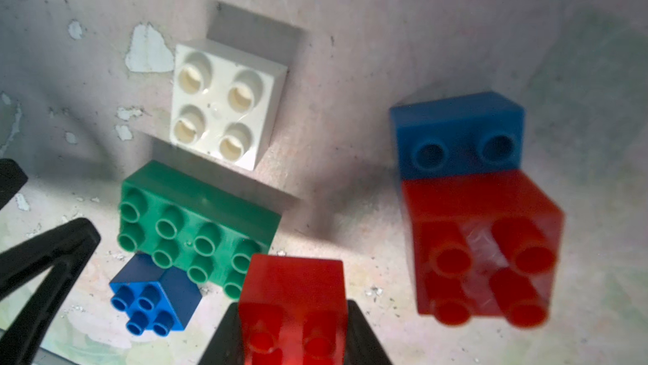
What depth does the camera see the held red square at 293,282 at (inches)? I'd say 3.6 in.
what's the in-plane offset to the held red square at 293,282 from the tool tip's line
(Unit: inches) The offset is 0.1 in to the right and 0.5 in up.
